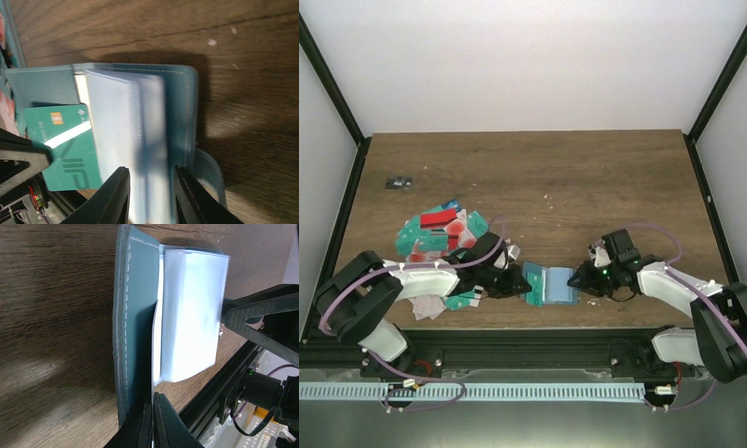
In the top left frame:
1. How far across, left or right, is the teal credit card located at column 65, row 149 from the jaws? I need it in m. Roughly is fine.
0.07 m to the left
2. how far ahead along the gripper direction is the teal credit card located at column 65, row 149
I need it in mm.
approx. 55 mm
